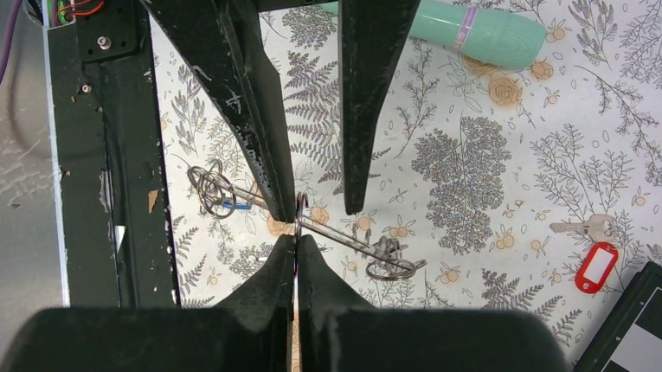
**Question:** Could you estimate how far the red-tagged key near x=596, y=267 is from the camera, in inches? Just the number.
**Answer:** 13.0

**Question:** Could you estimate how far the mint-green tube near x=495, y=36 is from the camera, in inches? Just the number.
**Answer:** 12.7

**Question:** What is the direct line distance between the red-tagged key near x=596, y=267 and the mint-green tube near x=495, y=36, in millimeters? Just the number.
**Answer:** 224

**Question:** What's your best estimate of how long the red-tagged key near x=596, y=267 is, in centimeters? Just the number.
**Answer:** 4.8

